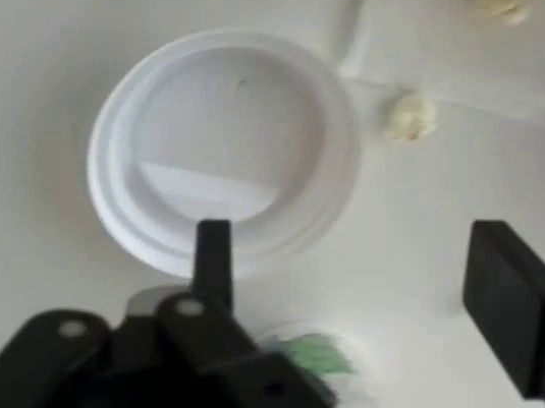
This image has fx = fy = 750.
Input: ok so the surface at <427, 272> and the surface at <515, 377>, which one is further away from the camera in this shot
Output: the surface at <427, 272>
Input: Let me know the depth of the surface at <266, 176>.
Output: 10.8 inches
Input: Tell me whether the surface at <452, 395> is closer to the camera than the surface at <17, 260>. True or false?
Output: false
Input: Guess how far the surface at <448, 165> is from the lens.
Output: 11.3 inches
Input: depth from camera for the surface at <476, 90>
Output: 10.7 inches
